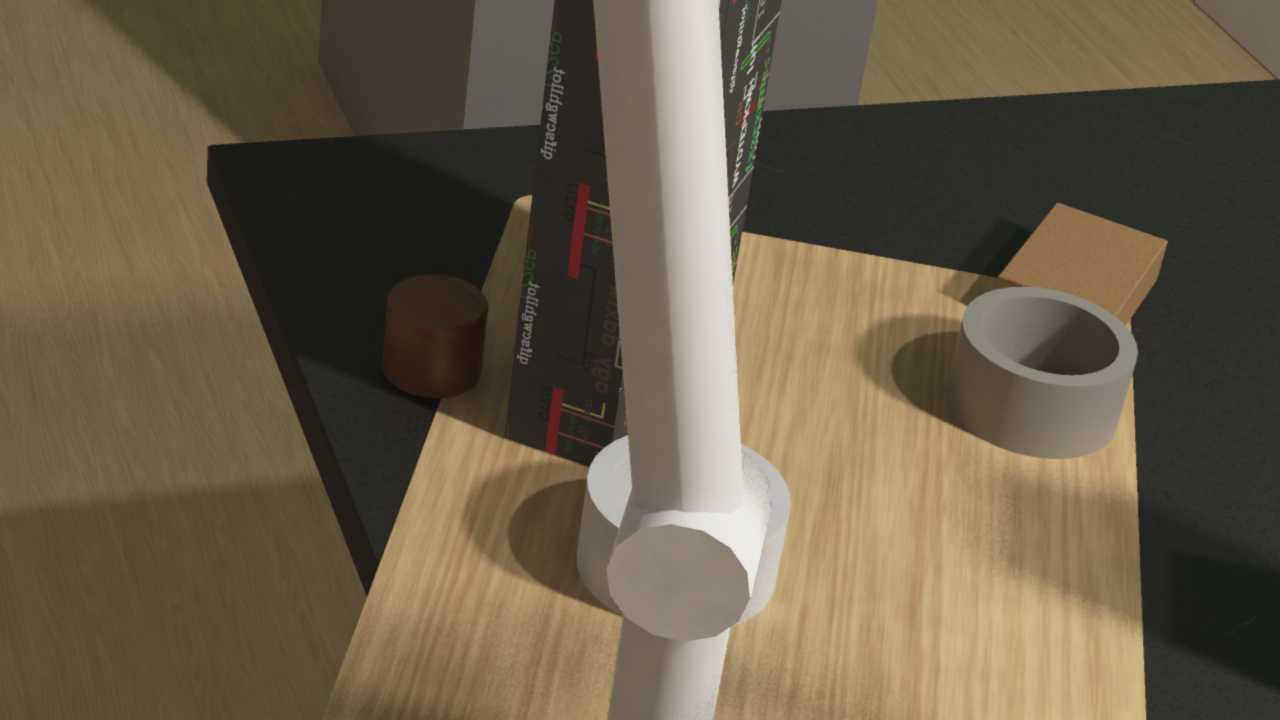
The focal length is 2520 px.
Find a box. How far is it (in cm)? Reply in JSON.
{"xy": [1088, 260], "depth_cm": 147.5}
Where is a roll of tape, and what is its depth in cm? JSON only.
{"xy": [1036, 398], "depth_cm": 133.3}
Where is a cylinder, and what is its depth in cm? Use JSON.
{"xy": [434, 336], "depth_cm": 130.6}
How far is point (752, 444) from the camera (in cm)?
133.1
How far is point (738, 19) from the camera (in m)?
1.260
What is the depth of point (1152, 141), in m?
1.673
